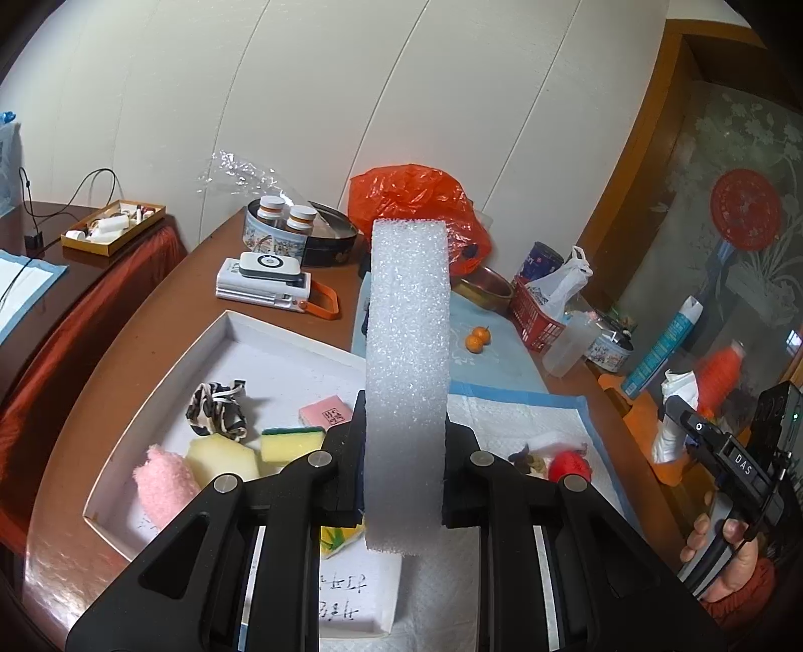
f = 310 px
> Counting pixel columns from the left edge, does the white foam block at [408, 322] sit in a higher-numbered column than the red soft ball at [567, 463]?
no
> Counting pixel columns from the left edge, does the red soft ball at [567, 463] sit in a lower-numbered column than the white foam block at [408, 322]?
no
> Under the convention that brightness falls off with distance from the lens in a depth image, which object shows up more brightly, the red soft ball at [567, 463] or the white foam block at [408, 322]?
the white foam block
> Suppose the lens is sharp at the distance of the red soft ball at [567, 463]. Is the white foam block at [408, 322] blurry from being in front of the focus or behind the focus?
in front of the focus
